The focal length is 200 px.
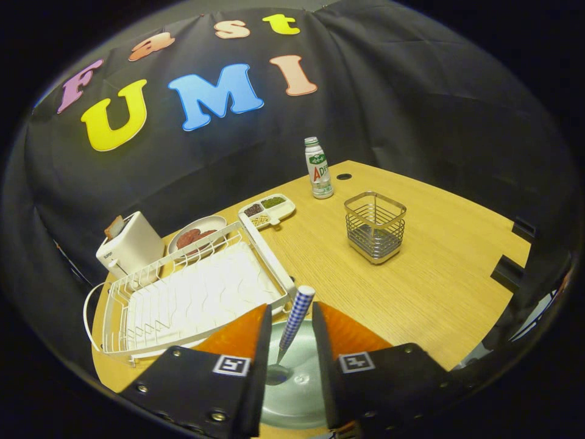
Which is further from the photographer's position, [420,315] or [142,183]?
[142,183]

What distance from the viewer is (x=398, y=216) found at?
27.8 centimetres

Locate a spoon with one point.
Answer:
[292, 325]

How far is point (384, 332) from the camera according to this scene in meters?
0.21

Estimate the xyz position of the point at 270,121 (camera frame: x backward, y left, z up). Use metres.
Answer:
(-0.752, 0.094, 0.479)

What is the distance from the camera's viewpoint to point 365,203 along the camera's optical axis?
0.35 metres

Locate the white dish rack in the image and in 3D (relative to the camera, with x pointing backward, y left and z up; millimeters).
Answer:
(189,299), at (-348, 219, -190)

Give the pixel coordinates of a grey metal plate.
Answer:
[300,396]

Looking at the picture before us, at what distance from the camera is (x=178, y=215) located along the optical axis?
28.67 inches

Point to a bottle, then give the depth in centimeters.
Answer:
(319,167), 52.8 centimeters

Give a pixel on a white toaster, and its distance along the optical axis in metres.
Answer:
(131, 247), 0.369 metres

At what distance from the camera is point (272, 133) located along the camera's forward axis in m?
0.78

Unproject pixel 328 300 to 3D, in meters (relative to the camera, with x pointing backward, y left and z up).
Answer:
(-0.289, -0.057, -0.147)

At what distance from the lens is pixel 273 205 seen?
61.0 centimetres

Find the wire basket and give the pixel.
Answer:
[375,227]

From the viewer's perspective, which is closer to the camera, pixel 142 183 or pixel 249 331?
pixel 249 331

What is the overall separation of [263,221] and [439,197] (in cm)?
50.9

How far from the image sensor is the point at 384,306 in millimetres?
245

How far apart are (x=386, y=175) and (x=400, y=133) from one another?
35.6cm

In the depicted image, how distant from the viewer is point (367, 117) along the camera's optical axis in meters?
0.86

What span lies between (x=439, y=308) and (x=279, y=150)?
842mm

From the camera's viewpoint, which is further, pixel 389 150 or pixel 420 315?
pixel 389 150

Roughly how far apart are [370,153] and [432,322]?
3.303 feet
